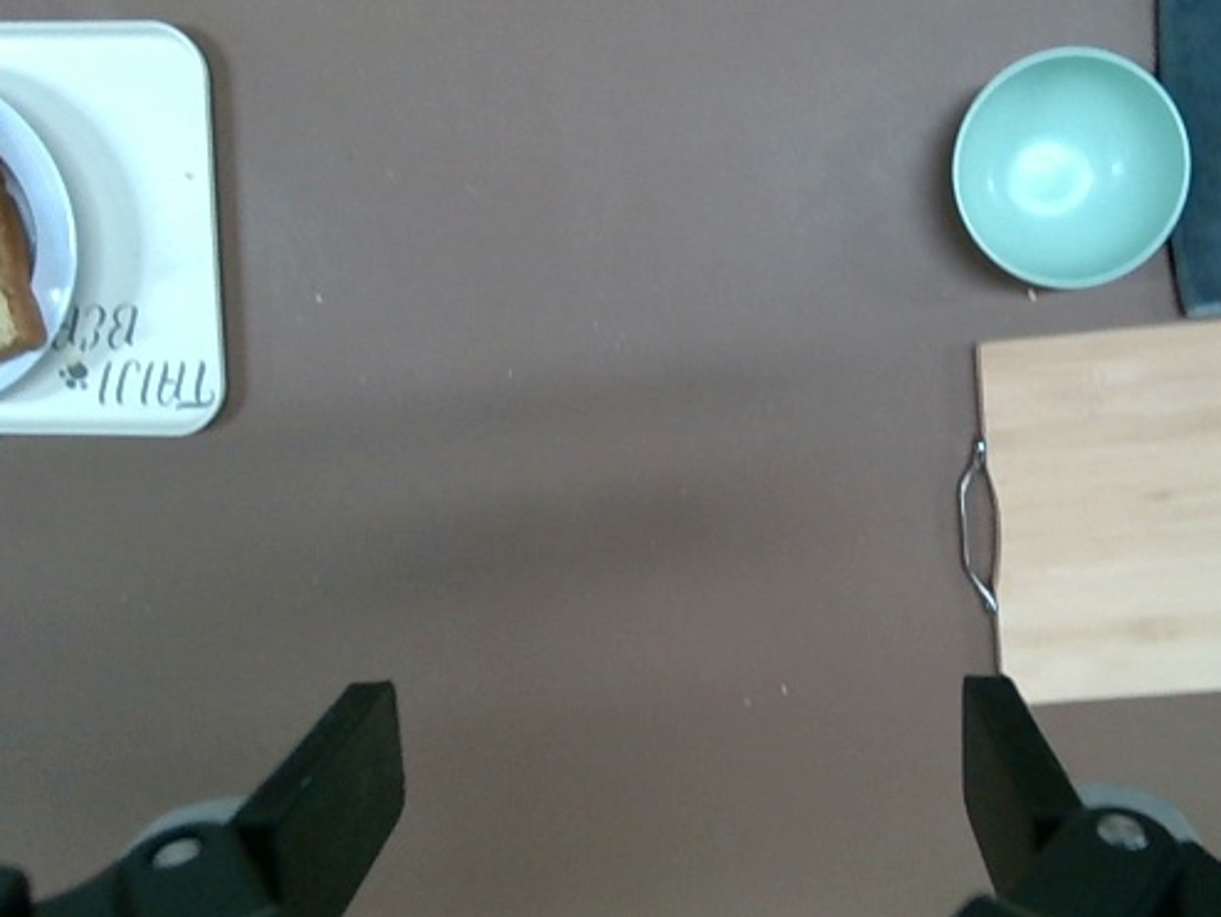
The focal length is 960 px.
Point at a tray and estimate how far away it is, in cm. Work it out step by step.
Pixel: (112, 95)
Edge pixels: (87, 23), (87, 433)
Size in the image = 433 - 23 = 410 px
Actual size ≈ 26.8 cm
Depth = focal length · actual size / size in the image = 960 · 26.8 / 410 = 62.8 cm
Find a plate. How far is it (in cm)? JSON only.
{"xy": [40, 198], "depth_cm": 61.8}
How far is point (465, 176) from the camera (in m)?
0.609
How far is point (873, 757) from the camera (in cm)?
63.3
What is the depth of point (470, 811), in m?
0.651
